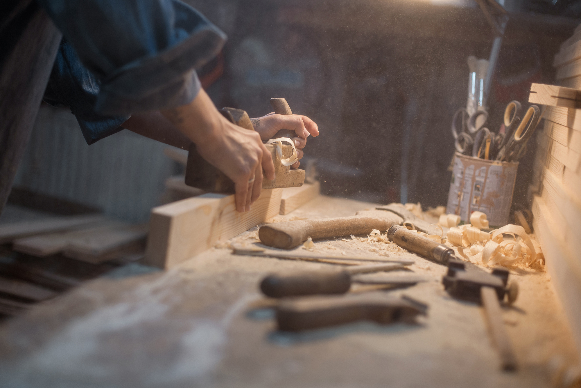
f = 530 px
[request] The wooden block at <202, 225> is how far from the camera?
[reply] 0.751 m
[request] hey which is further back, the wooden hand plane at <224, 183> or the pair of scissors at <517, 130>
[reply] The pair of scissors
